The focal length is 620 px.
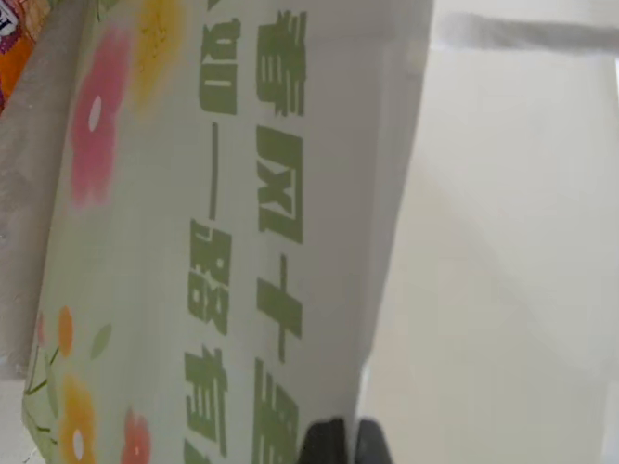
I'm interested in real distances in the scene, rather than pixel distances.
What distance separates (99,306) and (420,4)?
15.3 centimetres

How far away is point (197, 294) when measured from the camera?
14.1 cm

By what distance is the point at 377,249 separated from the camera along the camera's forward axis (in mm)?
89

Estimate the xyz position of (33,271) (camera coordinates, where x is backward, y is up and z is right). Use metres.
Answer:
(-0.331, -0.015, -0.137)

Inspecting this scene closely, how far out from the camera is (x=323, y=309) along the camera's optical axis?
0.10 metres

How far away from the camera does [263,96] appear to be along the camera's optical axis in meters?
0.12

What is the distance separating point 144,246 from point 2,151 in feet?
0.62

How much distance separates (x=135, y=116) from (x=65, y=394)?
0.10 meters

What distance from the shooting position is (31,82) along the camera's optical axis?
32.1 cm

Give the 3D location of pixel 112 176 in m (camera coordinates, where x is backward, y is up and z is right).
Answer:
(-0.203, 0.018, -0.063)

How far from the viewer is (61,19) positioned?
0.32 metres

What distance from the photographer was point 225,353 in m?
0.13

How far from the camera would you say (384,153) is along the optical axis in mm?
88

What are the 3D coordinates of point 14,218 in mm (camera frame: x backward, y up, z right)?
(-325, 9, -147)

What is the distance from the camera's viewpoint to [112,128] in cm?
20.5
